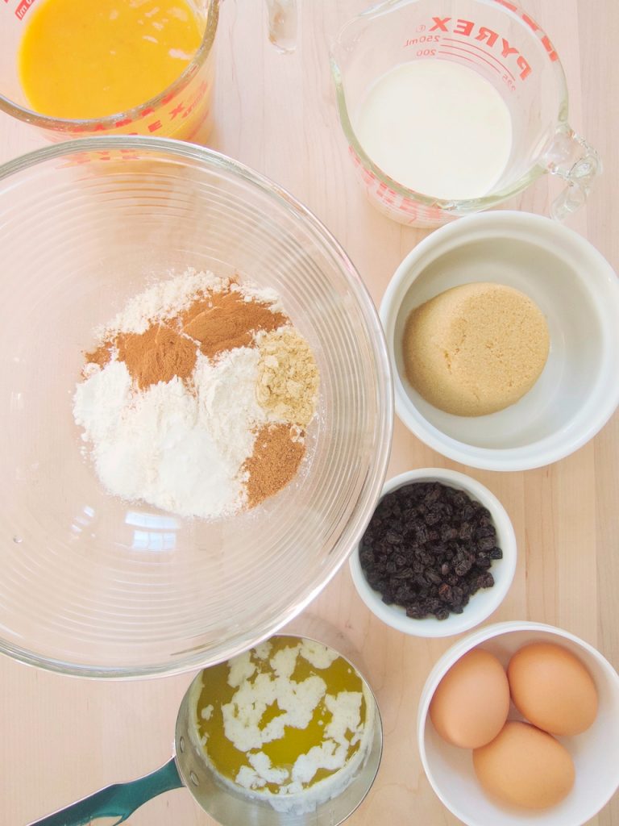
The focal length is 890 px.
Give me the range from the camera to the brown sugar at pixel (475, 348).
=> Roughly 453 mm.
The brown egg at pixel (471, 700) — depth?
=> Roughly 449 mm.
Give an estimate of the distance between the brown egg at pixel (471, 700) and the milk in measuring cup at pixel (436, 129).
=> Roughly 294 mm.
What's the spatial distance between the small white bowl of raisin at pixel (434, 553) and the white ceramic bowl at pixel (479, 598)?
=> Roughly 32 mm.
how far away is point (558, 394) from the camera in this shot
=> Roughly 486 mm.
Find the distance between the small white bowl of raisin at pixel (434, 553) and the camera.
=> Roughly 469 mm.
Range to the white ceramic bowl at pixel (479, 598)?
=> Roughly 461 mm.
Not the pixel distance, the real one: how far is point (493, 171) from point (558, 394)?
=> Roughly 125 mm.
